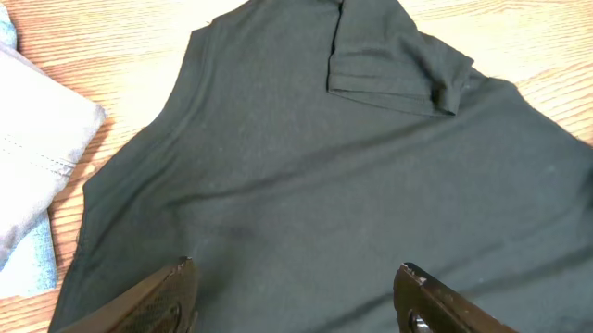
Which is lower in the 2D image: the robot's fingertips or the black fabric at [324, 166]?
The robot's fingertips are lower in the 2D image.
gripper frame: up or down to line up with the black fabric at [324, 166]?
Move down.
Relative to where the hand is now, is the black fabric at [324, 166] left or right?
Hmm, right.
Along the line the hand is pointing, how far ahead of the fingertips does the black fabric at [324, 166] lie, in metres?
Around 0.208 metres forward.
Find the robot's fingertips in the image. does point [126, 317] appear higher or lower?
In the image, point [126, 317] appears lower than the robot's fingertips.
